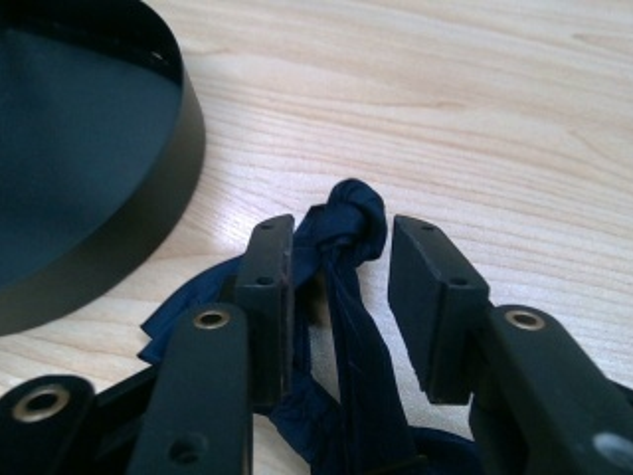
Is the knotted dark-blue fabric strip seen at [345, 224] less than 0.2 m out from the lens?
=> Yes.
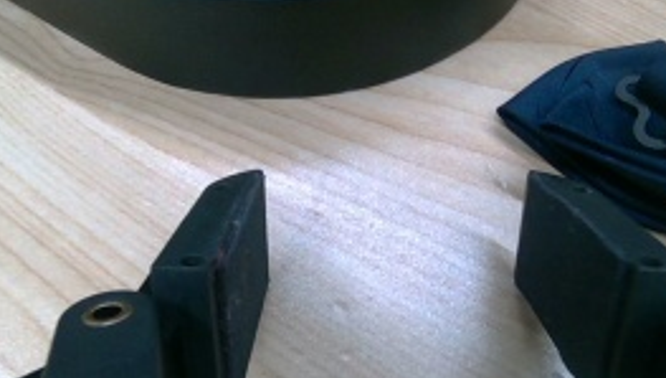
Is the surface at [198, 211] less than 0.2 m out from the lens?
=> Yes.
